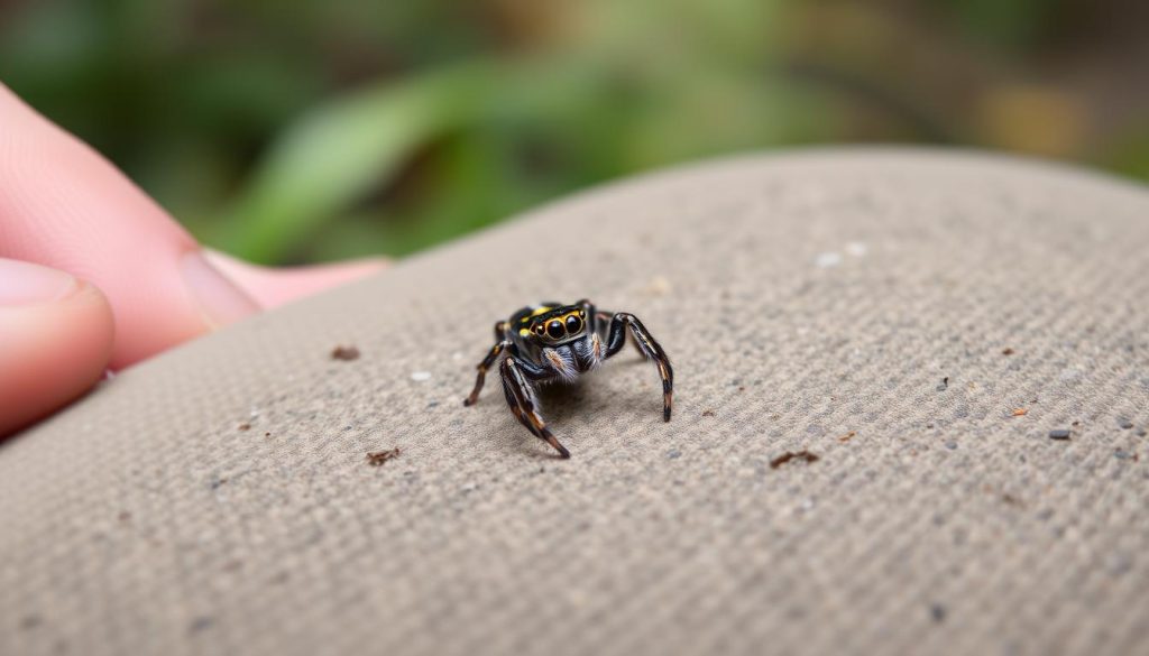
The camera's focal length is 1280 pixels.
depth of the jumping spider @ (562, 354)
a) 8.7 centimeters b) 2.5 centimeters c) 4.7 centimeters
a
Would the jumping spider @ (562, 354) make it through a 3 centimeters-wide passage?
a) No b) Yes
b
